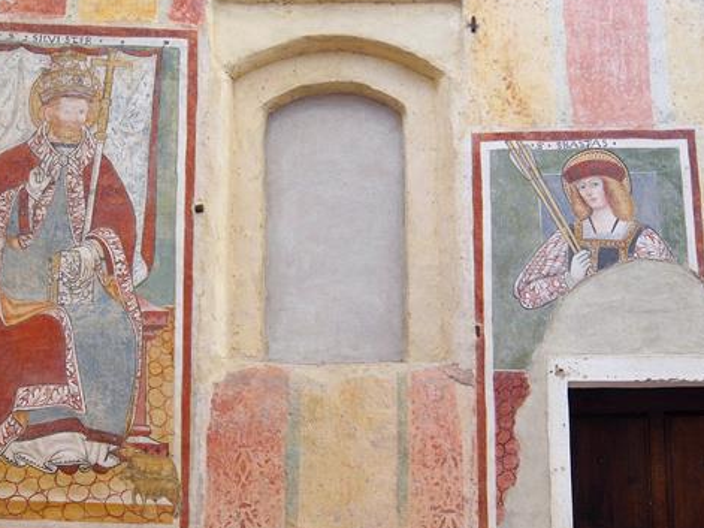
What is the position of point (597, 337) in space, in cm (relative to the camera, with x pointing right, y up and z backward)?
(100, -30, -375)

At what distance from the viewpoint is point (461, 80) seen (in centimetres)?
405

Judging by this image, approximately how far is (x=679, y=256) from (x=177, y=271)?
6.83 feet

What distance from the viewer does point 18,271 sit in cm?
382

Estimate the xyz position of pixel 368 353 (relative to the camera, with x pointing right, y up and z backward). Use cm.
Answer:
(7, -40, -400)

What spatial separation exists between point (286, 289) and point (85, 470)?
3.82 ft

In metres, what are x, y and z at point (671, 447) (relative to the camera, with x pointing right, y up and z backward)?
(1.38, -0.80, -3.93)

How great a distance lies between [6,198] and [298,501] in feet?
5.86

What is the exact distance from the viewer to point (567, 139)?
395 cm

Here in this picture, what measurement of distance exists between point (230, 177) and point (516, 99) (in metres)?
1.29

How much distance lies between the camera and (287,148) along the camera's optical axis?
4244 millimetres

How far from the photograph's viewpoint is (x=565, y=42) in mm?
4039

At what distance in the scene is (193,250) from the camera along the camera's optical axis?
152 inches

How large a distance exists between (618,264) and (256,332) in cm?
156

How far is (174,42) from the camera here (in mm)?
4056

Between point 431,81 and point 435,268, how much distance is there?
86cm

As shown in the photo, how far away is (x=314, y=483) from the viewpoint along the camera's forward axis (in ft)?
12.0

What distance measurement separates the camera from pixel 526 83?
4014 mm
